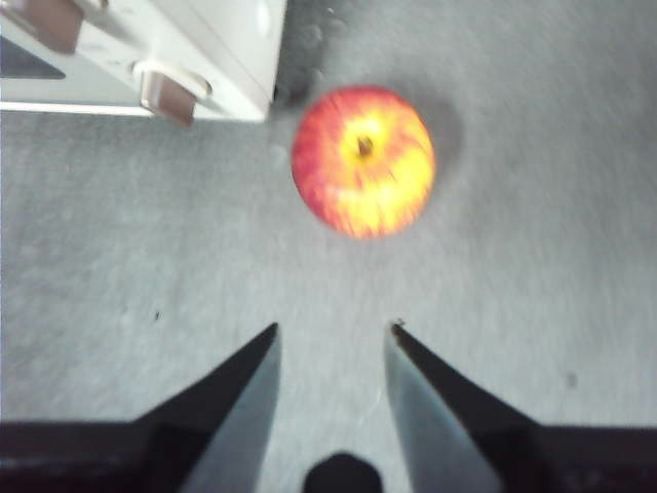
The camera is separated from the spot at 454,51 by 28 centimeters.
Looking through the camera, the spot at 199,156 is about 31 centimeters away.
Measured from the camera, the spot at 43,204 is 33 centimeters away.
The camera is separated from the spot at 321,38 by 30 centimeters.
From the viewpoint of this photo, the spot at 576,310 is 25 centimeters away.
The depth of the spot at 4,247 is 34 centimeters.
